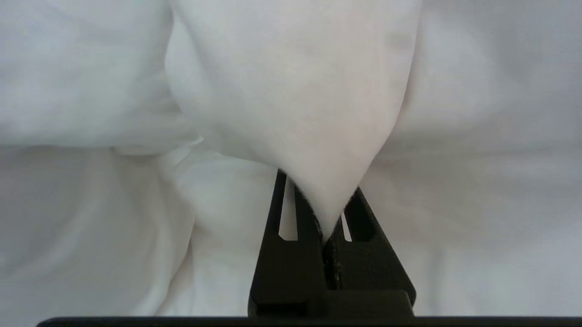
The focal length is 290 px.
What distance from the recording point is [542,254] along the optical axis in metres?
0.20

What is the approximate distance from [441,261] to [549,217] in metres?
0.08

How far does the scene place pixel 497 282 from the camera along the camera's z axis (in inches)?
7.92

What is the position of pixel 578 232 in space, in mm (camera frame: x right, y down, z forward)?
(193, 44, 193)

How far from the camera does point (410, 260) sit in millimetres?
220

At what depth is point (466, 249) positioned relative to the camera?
0.21 meters

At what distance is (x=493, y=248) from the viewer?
0.21 meters

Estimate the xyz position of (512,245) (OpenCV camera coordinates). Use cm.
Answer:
(15.7, 5.6, 20.4)

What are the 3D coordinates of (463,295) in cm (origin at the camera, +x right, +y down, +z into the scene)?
(12.3, 9.2, 20.6)

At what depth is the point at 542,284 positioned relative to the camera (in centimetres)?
19.2

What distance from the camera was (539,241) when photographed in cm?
19.9

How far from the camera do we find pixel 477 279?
0.675ft

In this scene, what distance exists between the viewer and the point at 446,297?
0.21 m
